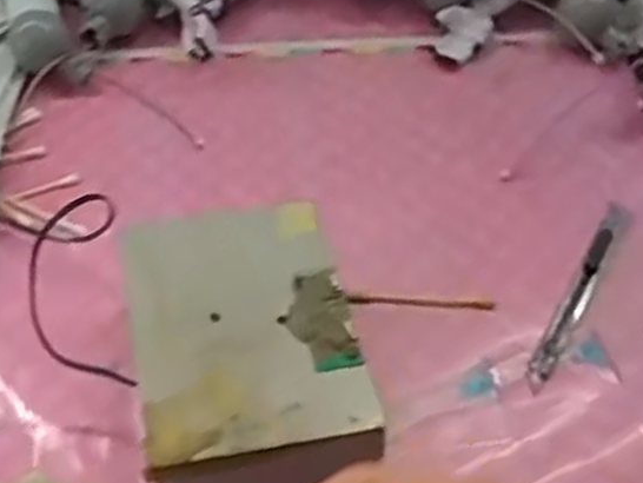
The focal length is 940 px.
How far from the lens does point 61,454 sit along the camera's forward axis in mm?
401

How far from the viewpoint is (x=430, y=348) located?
45.2 cm

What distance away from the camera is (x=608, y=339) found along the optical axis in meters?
0.458

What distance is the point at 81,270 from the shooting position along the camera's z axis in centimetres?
46.5

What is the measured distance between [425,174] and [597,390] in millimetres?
154

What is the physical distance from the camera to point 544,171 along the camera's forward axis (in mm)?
535

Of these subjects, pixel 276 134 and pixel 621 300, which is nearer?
pixel 621 300

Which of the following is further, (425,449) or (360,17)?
(360,17)

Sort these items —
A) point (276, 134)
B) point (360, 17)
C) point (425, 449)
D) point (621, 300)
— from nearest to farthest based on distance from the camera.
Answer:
point (425, 449), point (621, 300), point (276, 134), point (360, 17)

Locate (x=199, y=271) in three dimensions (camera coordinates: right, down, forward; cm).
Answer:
(-5.3, 1.3, 40.5)

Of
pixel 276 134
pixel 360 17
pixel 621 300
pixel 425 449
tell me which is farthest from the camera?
pixel 360 17

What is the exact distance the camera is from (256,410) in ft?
1.195

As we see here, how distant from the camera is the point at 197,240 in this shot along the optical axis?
1.361 feet

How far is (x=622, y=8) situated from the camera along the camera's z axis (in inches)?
23.26

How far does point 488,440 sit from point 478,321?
6.5cm

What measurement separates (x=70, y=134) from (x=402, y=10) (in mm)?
225

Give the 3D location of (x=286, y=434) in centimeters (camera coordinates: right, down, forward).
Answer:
(-1.4, 7.4, 35.8)

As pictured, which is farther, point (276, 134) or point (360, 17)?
point (360, 17)

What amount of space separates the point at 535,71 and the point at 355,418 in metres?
0.312

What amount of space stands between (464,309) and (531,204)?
85 millimetres

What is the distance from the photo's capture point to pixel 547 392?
1.429 ft

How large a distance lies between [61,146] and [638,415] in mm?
333

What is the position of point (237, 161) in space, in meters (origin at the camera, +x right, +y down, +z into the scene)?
(-0.048, -0.045, 0.533)
